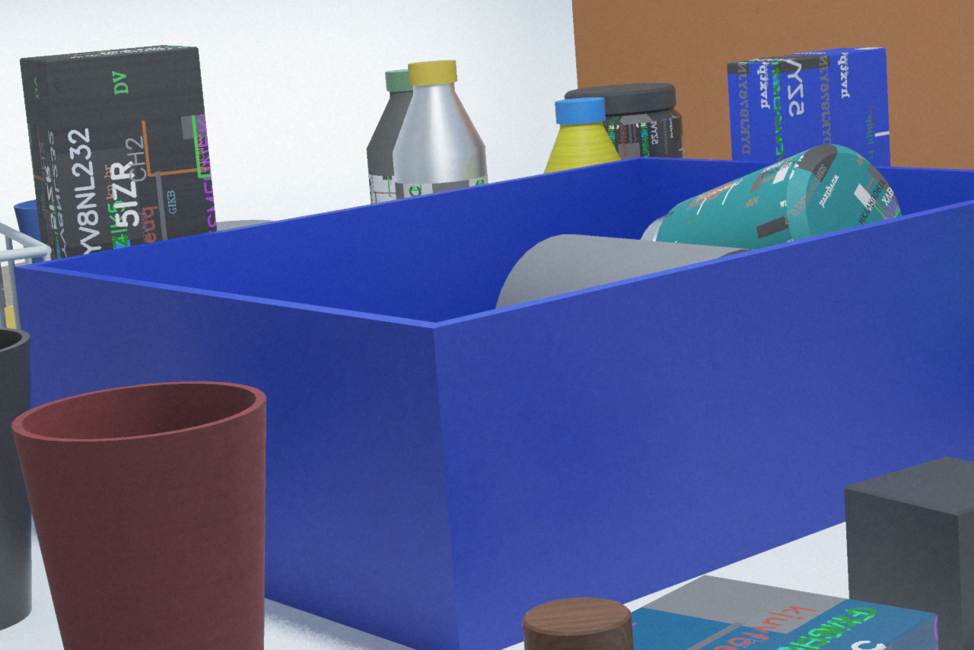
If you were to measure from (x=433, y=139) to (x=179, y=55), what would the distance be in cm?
28.6

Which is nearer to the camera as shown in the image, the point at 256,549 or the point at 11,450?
the point at 256,549

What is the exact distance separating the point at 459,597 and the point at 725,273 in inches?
6.69

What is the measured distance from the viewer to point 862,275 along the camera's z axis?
0.825 meters

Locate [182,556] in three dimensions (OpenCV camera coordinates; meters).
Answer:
(-0.091, 0.069, 0.596)

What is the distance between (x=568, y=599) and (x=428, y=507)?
0.146 metres

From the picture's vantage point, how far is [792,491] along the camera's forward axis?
2.652ft

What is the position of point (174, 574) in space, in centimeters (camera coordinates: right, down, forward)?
(-9.3, 7.4, 59.6)

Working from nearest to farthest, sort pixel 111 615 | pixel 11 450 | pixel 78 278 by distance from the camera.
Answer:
pixel 111 615 < pixel 11 450 < pixel 78 278

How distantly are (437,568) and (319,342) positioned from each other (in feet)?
0.312

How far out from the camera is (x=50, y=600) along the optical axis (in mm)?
809

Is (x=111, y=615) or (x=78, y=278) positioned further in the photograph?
(x=78, y=278)

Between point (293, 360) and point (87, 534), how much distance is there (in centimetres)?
16.7

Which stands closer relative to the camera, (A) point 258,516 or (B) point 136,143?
(A) point 258,516

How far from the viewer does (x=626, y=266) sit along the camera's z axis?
34.74 inches

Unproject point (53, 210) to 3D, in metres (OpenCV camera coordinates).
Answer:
(-0.210, -0.055, 0.971)

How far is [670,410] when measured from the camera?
0.757m

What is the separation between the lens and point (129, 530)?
0.590m

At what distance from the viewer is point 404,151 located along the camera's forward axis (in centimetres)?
123.1

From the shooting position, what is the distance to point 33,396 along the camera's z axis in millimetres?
913

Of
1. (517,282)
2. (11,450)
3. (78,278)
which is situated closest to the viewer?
(11,450)

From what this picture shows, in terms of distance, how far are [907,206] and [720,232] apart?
0.430 feet

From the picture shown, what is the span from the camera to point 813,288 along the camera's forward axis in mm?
805
